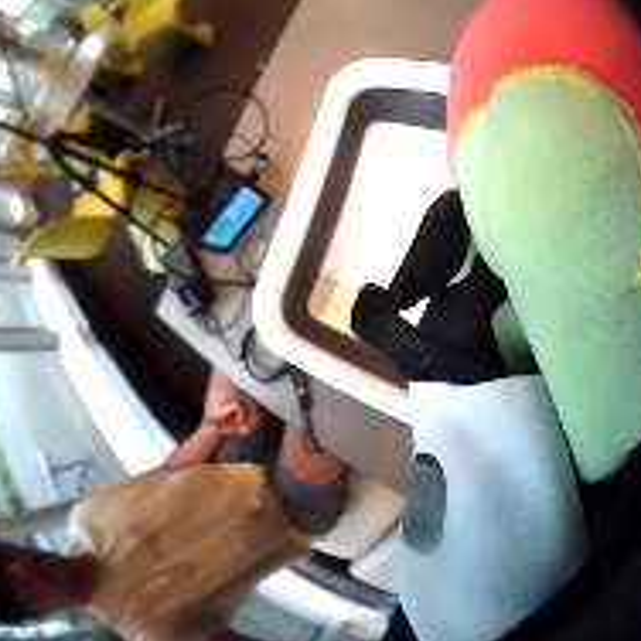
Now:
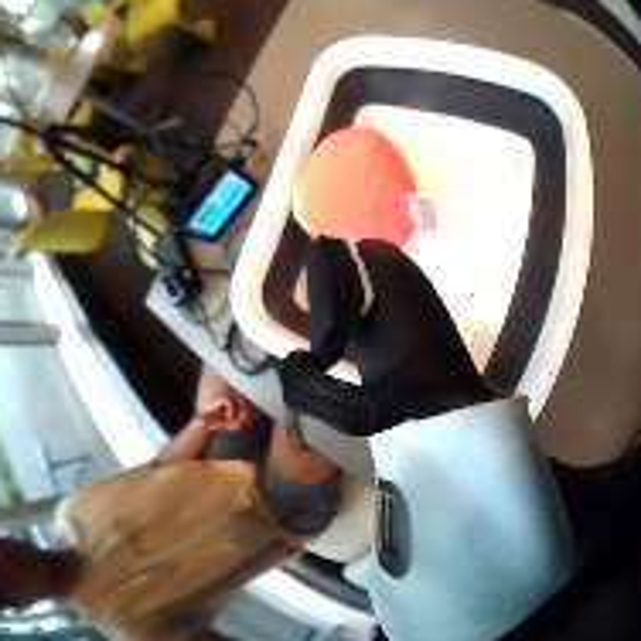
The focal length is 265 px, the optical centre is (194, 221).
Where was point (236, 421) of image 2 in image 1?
[247, 425]
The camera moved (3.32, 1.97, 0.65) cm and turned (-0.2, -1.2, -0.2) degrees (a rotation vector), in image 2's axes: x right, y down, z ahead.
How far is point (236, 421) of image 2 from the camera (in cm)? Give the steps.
Same point in image 1: (247, 425)
Lens distortion: too large to triangulate
Depth by eye ~ 48.9 cm
